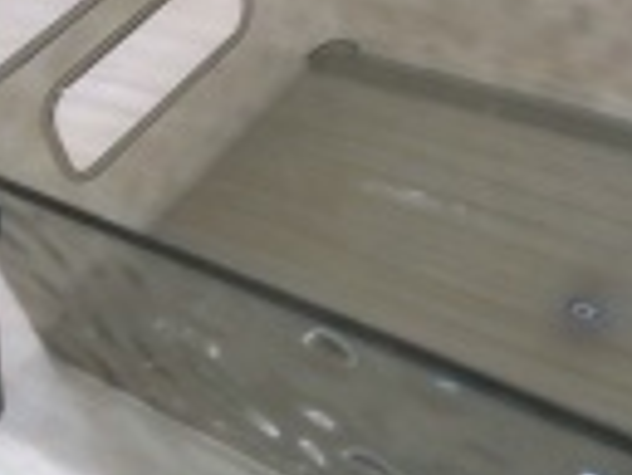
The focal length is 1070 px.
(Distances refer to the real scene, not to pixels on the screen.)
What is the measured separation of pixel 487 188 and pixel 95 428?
129mm

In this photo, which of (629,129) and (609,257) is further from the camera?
(629,129)

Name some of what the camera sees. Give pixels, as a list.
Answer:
- clear brownish plastic bin (281, 154)

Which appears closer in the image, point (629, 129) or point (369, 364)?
point (369, 364)

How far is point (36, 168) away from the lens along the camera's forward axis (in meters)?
0.275

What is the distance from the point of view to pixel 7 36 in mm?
415

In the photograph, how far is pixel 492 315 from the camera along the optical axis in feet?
0.914

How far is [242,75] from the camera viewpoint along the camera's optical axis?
337 millimetres

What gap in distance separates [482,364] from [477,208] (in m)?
0.055

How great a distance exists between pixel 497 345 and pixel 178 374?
0.082 metres

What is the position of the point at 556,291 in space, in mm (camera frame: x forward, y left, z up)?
(281, -62, -14)

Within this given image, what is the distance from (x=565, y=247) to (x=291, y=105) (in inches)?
4.23

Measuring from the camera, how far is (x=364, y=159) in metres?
0.327

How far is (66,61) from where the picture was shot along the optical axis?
27.3cm

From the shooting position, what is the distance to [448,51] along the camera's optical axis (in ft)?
1.122

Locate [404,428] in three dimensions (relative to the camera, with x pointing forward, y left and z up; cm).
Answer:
(19.6, -1.6, -3.4)

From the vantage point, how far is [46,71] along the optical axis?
269mm

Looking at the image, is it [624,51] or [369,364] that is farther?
[624,51]
